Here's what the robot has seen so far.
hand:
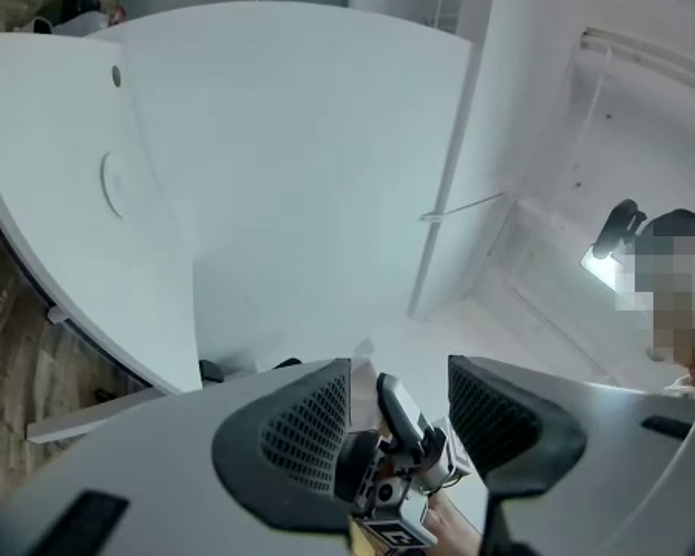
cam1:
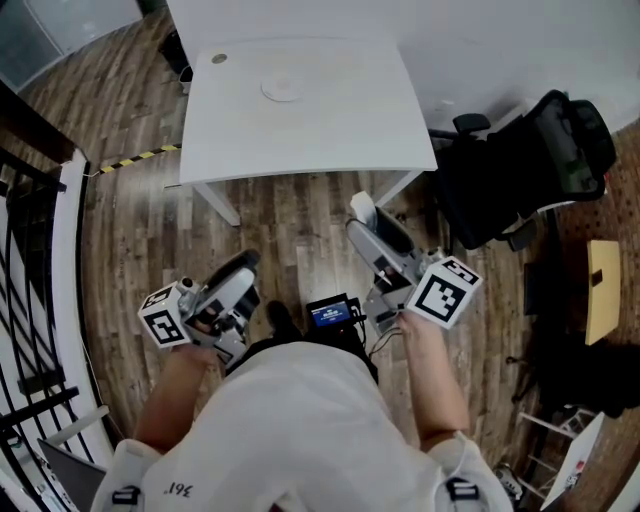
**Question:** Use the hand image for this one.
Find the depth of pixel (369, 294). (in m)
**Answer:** 1.772 m.

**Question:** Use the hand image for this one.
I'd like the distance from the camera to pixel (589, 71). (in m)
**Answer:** 0.724 m.

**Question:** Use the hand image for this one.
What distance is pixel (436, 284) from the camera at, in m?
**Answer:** 2.058 m.

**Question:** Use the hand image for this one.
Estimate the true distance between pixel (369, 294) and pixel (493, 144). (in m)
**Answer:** 1.397 m.

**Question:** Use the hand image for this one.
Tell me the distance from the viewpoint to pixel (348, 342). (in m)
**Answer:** 2.147 m.

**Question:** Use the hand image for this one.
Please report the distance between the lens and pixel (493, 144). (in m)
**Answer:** 1.156 m.

